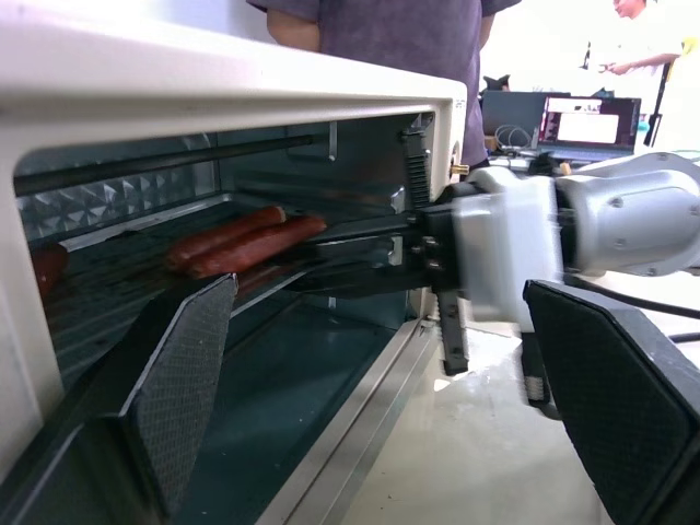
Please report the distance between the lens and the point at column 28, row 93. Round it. The point at column 28, row 93 sits about 0.06 m away.
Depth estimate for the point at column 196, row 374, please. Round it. The point at column 196, row 374 sits about 0.08 m away.
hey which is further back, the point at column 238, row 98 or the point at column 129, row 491 The point at column 238, row 98 is the farther one.
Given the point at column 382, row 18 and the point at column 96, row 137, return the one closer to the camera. The point at column 96, row 137, by the look of it.
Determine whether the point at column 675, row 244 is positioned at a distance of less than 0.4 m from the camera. Yes.
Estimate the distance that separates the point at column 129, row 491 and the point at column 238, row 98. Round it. I'd say 0.09 m.
